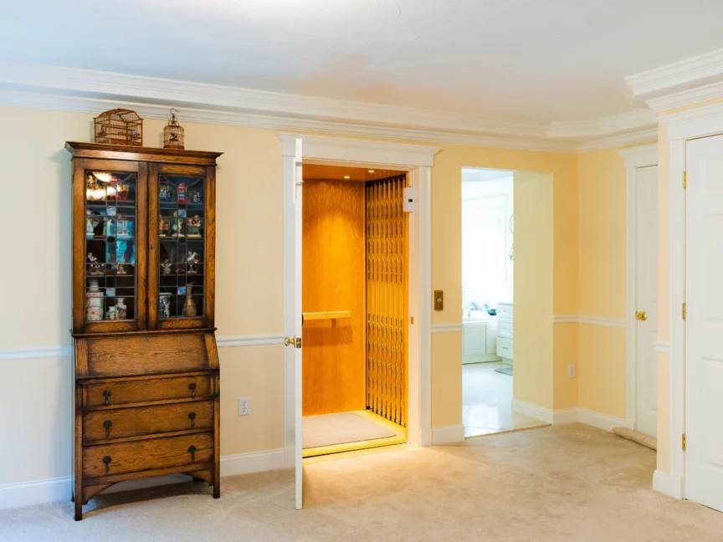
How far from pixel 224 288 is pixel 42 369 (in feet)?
3.78

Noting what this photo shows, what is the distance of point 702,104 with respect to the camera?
11.5 ft

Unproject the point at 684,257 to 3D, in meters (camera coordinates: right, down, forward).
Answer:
(1.88, -0.08, 3.63)

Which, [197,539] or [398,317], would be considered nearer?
[197,539]

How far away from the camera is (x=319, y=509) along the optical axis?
137 inches

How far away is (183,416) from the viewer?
3559mm

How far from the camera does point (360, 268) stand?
18.4ft

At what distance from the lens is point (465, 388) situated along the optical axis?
22.1 ft

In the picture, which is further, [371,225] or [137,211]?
[371,225]

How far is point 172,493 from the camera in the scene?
3.70m

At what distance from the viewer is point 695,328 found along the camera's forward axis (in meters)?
3.59

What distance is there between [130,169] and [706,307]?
11.0 feet

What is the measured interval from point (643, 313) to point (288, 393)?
2.83m

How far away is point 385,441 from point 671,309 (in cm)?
225

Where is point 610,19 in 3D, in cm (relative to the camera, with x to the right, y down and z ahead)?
(110, -111, 274)

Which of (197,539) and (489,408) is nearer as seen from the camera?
(197,539)

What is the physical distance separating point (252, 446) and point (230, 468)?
0.65 feet

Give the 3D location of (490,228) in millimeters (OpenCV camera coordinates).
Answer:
(1841, -602, 8875)

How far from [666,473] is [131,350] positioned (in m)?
3.23

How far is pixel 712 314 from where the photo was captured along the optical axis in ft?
11.5

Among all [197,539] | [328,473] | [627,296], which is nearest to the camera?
[197,539]

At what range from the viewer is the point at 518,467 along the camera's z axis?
418 cm

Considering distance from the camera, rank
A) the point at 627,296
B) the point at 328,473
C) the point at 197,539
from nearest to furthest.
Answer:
the point at 197,539
the point at 328,473
the point at 627,296
